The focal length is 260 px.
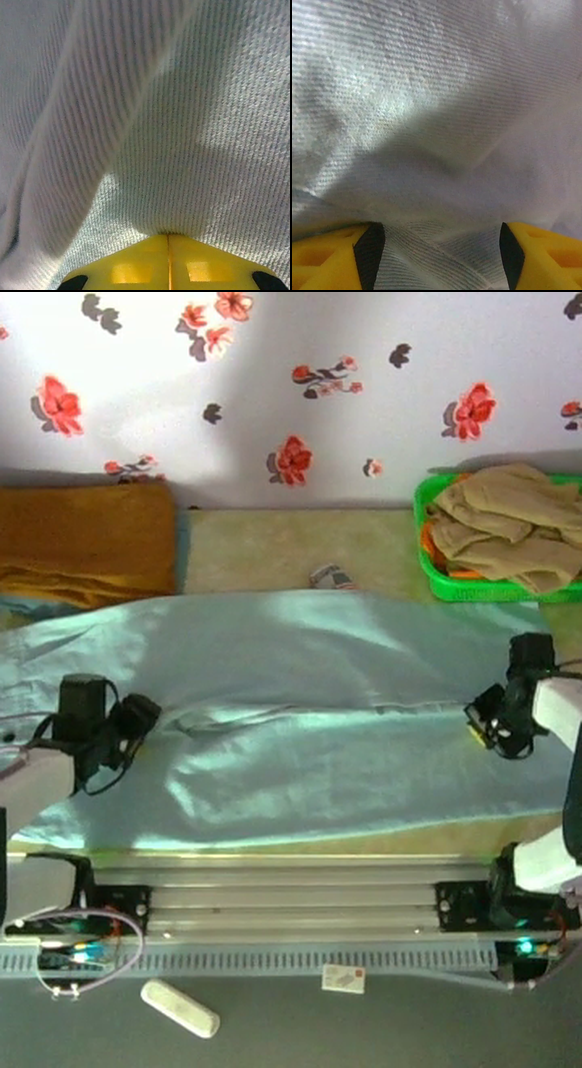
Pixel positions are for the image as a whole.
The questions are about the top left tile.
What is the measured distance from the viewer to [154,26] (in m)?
0.064

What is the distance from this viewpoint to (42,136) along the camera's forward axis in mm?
86

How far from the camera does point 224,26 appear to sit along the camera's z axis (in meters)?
0.062

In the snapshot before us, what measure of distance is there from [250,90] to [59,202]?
0.237 feet

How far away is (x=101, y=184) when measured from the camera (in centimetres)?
8.9

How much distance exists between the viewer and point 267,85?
6.3 cm

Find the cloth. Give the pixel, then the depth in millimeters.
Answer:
(249,105), 67 millimeters

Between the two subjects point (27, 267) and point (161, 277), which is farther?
point (27, 267)

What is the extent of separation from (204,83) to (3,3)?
6.4 centimetres

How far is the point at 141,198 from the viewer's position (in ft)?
0.283

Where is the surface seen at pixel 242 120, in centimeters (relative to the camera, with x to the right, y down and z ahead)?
(2.7, -0.7, 6.8)

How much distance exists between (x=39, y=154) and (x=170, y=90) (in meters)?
0.050

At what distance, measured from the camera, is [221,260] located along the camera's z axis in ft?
0.226

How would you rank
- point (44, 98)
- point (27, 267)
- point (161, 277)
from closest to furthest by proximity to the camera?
point (161, 277) < point (44, 98) < point (27, 267)

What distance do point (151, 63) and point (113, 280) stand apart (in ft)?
0.188

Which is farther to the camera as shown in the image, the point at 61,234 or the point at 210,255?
the point at 61,234

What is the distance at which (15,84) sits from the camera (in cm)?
9.1

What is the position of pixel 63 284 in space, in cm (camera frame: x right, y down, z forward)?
(-1.9, 3.3, 6.2)
